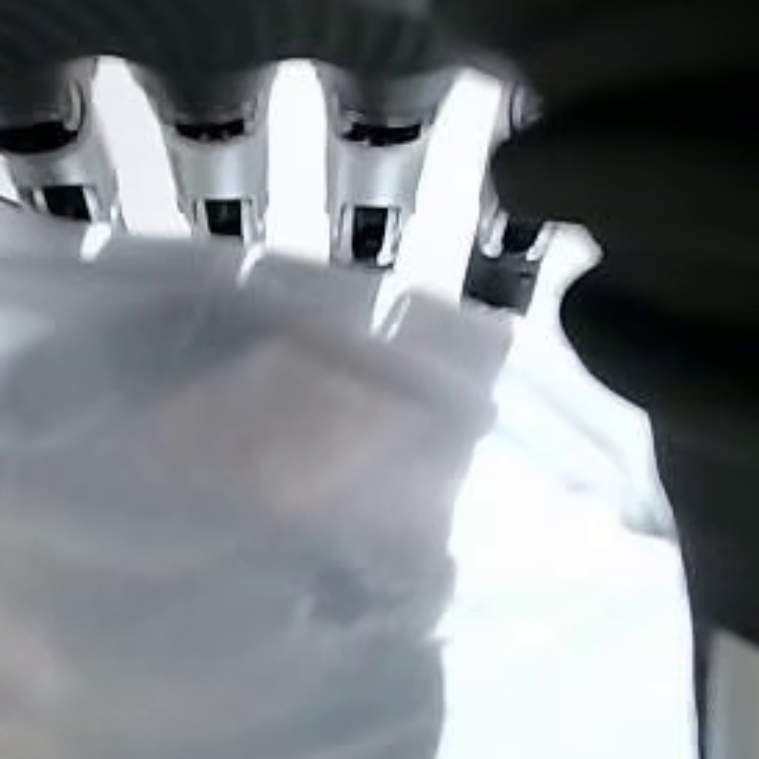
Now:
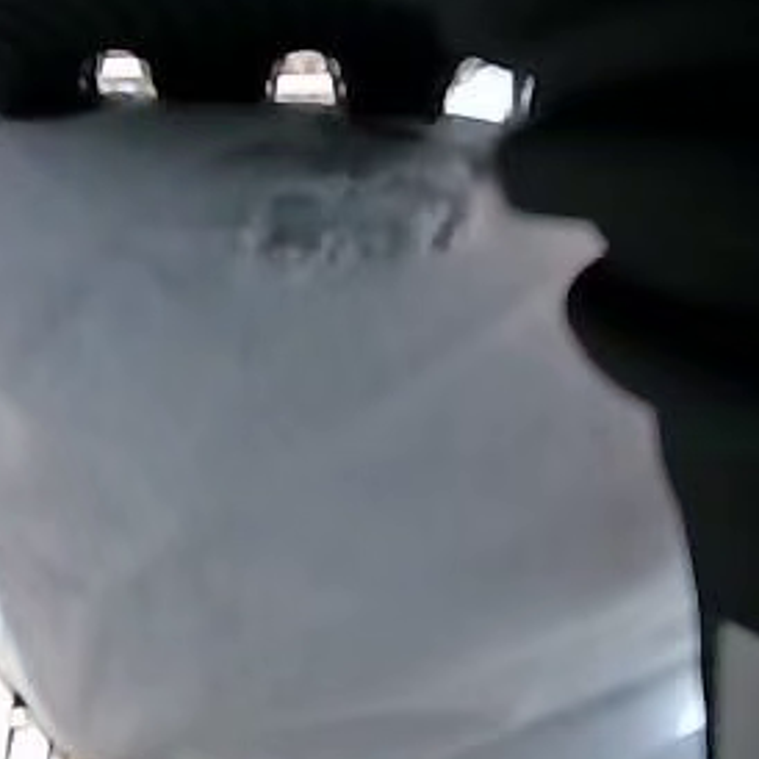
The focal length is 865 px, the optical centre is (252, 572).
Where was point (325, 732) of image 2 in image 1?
out of view
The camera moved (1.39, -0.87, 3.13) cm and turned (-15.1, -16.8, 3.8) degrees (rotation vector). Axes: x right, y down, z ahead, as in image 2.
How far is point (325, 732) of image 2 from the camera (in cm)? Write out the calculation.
Match in image 1: out of view, so can't triangulate
Depth by eye ≈ 12.1 cm
